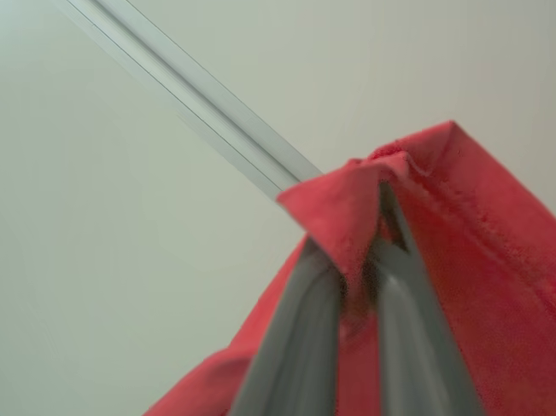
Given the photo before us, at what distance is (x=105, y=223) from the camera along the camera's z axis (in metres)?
0.656

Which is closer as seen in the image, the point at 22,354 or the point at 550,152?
the point at 550,152

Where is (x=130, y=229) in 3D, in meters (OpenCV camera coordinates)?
(-0.199, 0.028, 0.634)

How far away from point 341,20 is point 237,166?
20.7 centimetres

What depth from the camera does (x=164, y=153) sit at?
547mm

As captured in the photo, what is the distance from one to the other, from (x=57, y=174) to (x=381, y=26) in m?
0.524

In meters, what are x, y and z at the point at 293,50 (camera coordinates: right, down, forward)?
(0.014, -0.155, 0.404)

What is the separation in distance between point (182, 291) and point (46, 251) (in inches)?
10.90

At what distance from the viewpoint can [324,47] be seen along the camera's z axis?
386 mm

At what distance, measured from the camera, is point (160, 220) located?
59.6 cm

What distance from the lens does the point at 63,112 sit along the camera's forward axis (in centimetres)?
61.1

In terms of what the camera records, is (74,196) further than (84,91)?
Yes

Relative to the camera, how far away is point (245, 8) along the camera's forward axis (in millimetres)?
414

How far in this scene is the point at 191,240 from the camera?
0.580 metres

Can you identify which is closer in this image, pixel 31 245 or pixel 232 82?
pixel 232 82

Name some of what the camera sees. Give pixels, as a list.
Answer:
- garment (521,325)

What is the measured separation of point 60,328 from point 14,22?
20.20 inches

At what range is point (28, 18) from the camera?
578 mm
